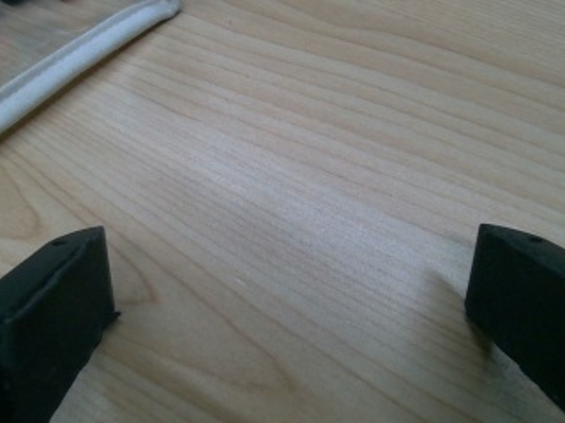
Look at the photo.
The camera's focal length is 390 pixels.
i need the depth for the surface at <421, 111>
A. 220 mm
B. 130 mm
B.
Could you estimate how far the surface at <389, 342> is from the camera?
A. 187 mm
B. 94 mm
B.
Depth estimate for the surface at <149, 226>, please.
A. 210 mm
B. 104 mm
B.
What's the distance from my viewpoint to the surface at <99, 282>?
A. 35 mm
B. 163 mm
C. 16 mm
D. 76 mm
D.
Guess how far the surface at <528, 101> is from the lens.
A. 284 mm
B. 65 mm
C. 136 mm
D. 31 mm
C.
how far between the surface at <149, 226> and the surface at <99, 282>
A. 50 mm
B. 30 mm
B.
